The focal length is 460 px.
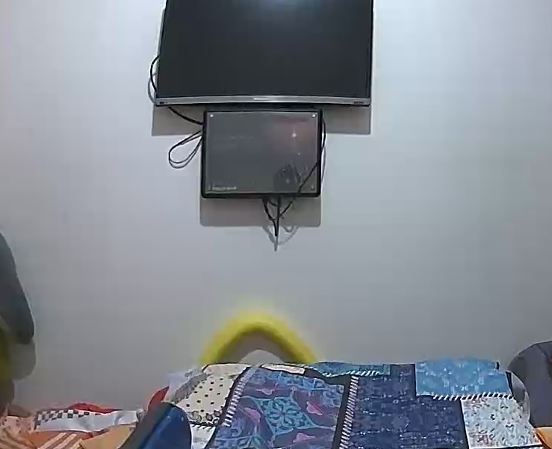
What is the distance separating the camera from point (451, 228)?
1.584 m

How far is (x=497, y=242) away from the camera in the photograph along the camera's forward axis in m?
1.591

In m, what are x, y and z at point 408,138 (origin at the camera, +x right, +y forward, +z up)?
(0.458, 1.566, 0.311)

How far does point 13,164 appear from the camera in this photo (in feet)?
5.055

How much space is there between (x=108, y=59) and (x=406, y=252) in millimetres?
1304

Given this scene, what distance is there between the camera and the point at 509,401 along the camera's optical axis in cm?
70.6

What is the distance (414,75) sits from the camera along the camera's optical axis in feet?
5.096

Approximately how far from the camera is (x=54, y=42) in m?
1.525

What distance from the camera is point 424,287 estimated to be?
5.232 feet

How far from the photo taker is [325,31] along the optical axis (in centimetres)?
147.4

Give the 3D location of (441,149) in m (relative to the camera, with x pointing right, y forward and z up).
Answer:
(0.587, 1.570, 0.280)

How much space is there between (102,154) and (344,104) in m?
0.860

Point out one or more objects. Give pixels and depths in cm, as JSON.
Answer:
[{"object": "patchwork quilt", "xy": [352, 421], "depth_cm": 72.7}, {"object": "TV", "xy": [266, 48], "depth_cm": 147.2}]

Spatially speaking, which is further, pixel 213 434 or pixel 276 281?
pixel 276 281

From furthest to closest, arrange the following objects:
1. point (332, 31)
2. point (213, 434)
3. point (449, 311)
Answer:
1. point (449, 311)
2. point (332, 31)
3. point (213, 434)

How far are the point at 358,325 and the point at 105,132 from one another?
3.763ft

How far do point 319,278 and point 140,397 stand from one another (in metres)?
0.811
